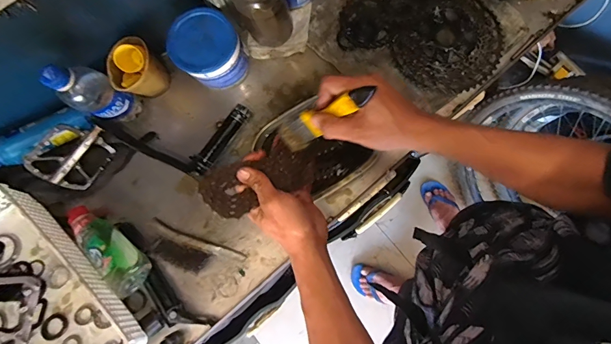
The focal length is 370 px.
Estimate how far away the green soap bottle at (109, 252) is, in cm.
57.1
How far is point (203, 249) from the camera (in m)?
0.564
